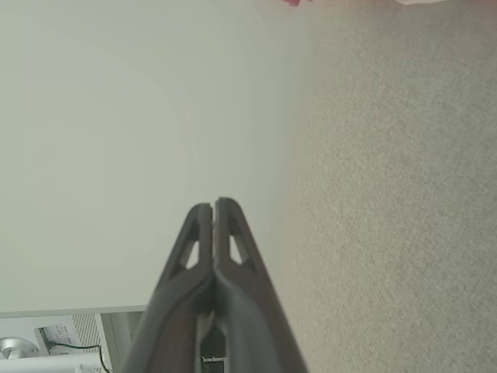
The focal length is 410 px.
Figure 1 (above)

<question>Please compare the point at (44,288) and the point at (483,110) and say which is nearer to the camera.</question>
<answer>In the comparison between the point at (44,288) and the point at (483,110), the closer to the camera is the point at (483,110).</answer>
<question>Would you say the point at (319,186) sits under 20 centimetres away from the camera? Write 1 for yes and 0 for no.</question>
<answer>0</answer>
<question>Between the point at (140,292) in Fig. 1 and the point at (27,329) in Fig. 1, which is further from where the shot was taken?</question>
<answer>Between the point at (27,329) in Fig. 1 and the point at (140,292) in Fig. 1, the more distant from the lens is the point at (27,329) in Fig. 1.</answer>
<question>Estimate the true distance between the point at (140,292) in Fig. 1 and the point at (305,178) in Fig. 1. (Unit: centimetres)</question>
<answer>The distance separating the point at (140,292) in Fig. 1 and the point at (305,178) in Fig. 1 is roughly 65.6 centimetres.</answer>
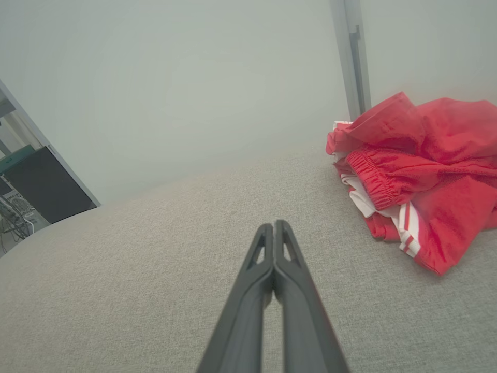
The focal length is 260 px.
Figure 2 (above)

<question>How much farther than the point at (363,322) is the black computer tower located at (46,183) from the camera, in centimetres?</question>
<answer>With the point at (363,322) set to zero depth, the black computer tower located at (46,183) sits at 123.5 centimetres.</answer>
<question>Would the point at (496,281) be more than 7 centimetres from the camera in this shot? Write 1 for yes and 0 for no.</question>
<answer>1</answer>
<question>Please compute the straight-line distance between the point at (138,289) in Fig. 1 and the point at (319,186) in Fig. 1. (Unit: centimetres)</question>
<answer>The segment joining the point at (138,289) in Fig. 1 and the point at (319,186) in Fig. 1 has a length of 68.4 centimetres.</answer>
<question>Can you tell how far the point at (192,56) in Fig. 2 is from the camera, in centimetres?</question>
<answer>The scene depth at the point at (192,56) in Fig. 2 is 72.0 centimetres.</answer>
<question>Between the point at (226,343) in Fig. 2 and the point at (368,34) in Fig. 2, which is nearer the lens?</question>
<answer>Between the point at (368,34) in Fig. 2 and the point at (226,343) in Fig. 2, the one more in the foreground is the point at (226,343) in Fig. 2.</answer>
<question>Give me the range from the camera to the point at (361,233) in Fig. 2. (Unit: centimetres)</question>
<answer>From where the picture was taken, the point at (361,233) in Fig. 2 is about 23.8 centimetres away.</answer>
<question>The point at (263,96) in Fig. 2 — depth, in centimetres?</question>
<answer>The distance between the camera and the point at (263,96) in Fig. 2 comes out to 74.6 centimetres.</answer>
